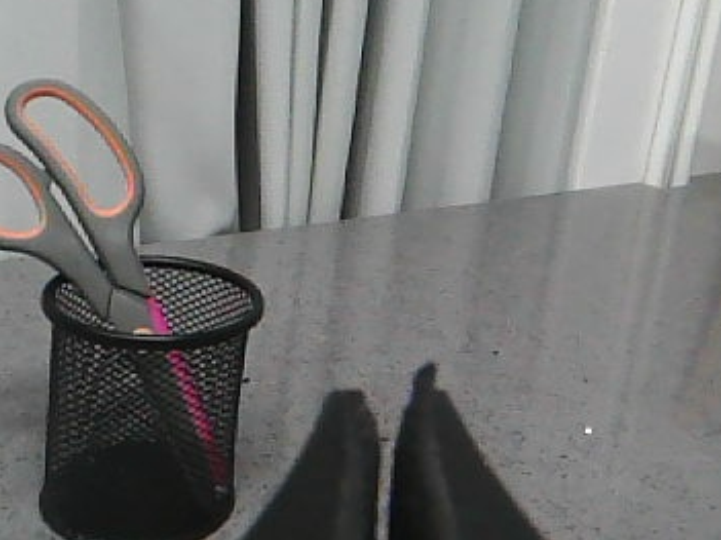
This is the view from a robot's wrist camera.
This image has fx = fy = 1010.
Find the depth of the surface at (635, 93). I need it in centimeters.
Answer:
105.8 cm.
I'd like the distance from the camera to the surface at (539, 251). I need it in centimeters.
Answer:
84.2 cm.
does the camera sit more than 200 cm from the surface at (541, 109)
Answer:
Nope.
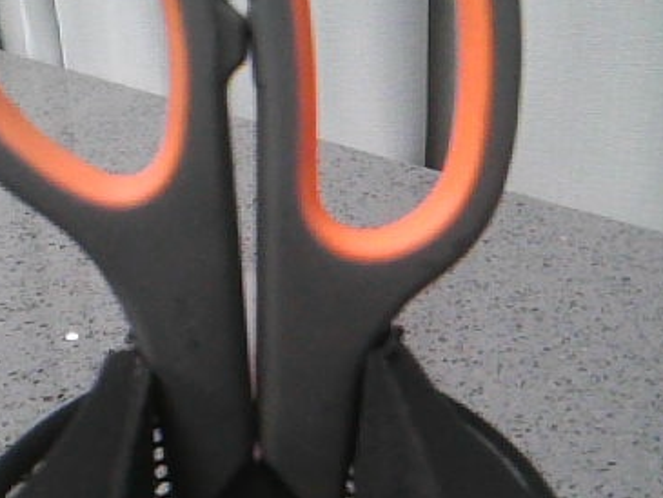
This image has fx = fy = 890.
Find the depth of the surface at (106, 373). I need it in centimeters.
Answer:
10.5 cm.
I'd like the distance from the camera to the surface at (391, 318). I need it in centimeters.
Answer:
12.5 cm.
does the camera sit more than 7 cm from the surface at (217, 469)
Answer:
Yep.
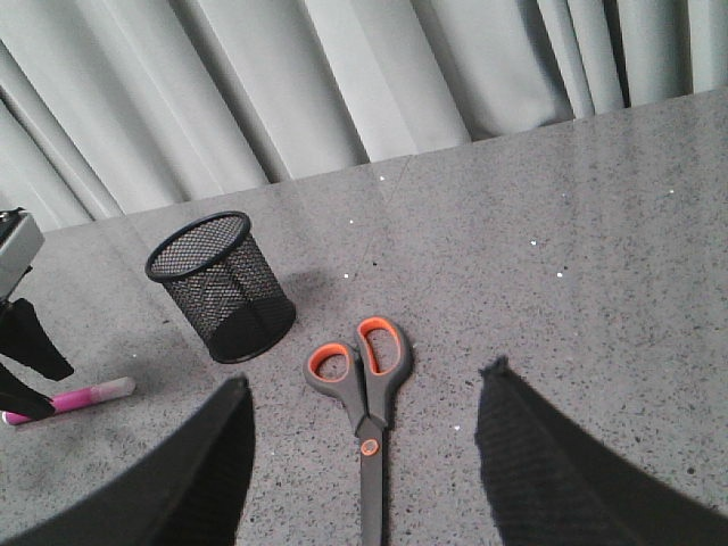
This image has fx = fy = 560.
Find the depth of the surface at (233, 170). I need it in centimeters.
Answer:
75.7 cm.
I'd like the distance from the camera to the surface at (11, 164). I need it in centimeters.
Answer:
88.5 cm.
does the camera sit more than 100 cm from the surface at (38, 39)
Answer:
Nope.
